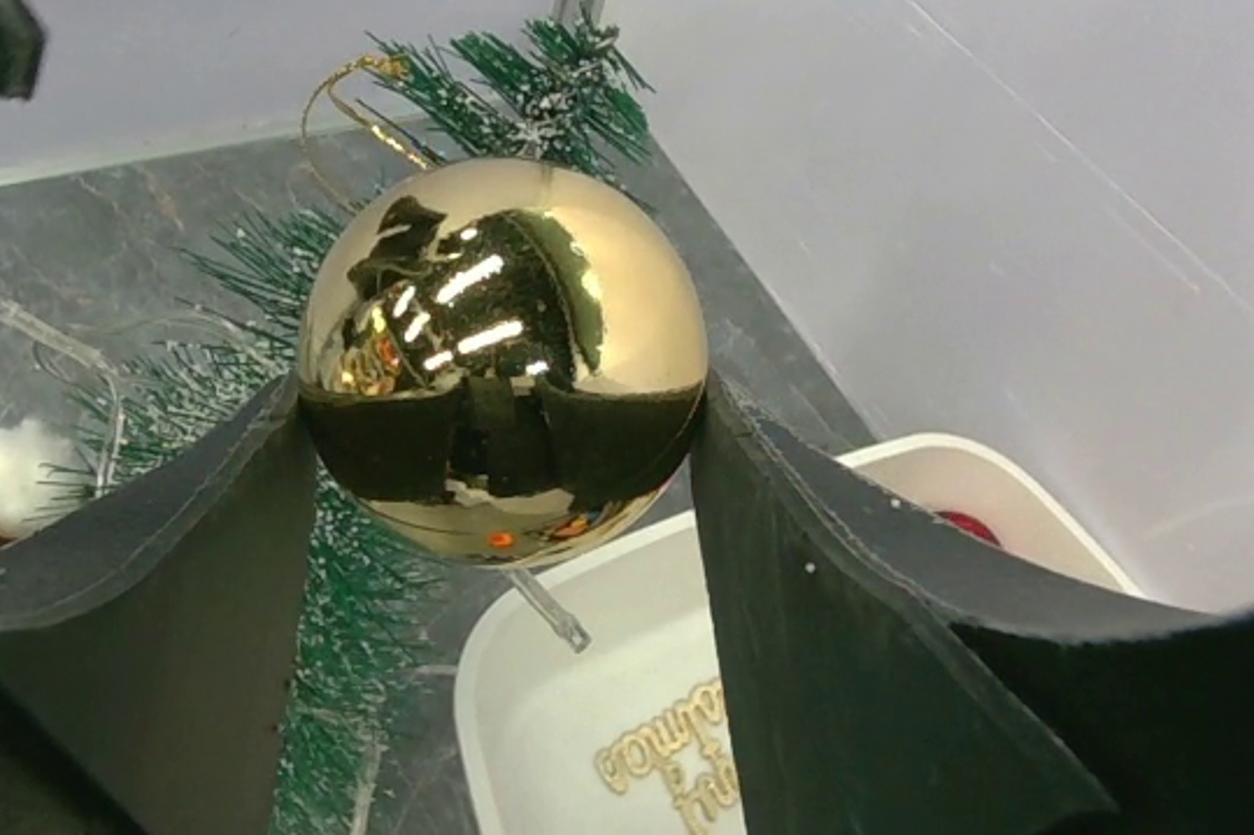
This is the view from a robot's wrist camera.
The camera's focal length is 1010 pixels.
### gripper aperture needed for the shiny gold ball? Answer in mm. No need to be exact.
54

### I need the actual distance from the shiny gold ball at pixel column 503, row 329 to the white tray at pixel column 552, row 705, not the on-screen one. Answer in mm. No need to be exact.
432

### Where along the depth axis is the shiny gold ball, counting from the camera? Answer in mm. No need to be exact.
125

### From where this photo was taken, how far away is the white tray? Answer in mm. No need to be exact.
503

